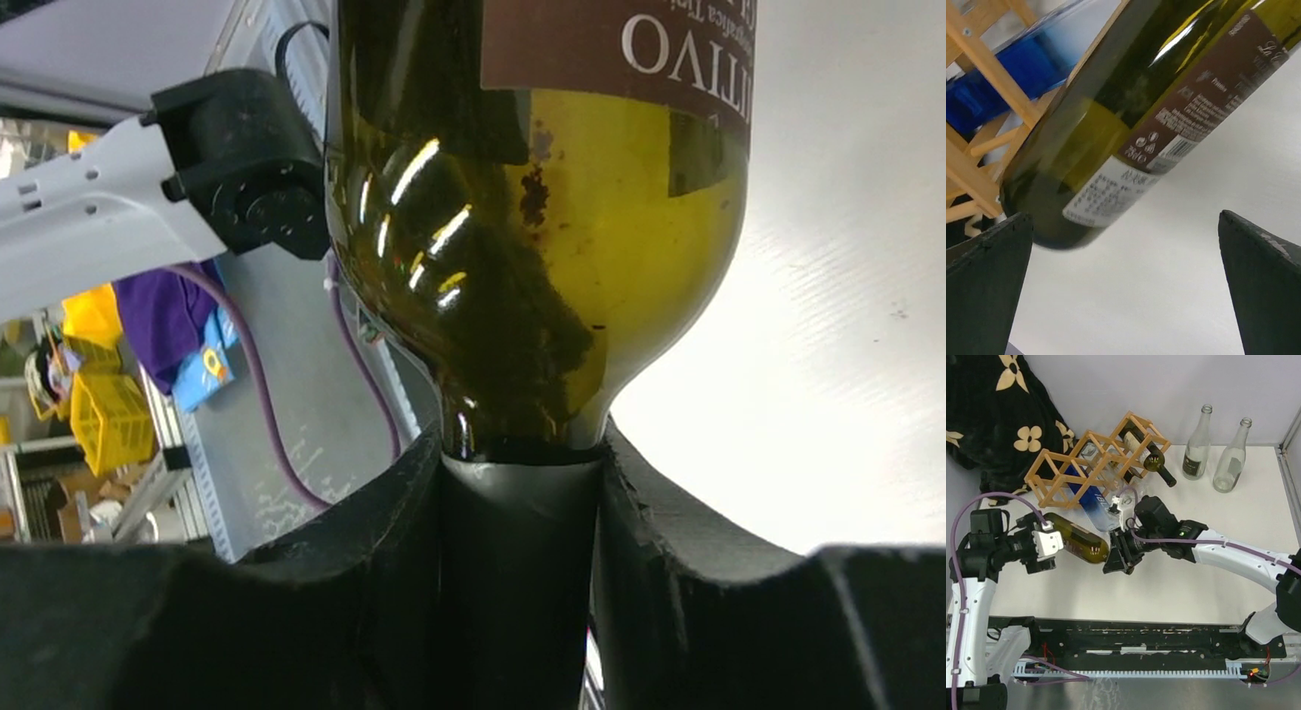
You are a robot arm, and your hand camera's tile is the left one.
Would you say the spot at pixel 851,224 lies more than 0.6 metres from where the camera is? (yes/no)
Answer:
No
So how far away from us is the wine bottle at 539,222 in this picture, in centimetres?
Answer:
The distance from the camera to the wine bottle at 539,222 is 9.4 centimetres.
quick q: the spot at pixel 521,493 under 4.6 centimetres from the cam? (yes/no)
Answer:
No
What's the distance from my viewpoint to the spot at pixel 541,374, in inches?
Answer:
The camera sees the spot at pixel 541,374 at a depth of 4.0 inches.
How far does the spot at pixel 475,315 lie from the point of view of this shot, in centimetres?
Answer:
The distance from the camera to the spot at pixel 475,315 is 10.0 centimetres.
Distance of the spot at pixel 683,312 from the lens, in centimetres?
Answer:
In camera coordinates, the spot at pixel 683,312 has a depth of 10.6 centimetres.
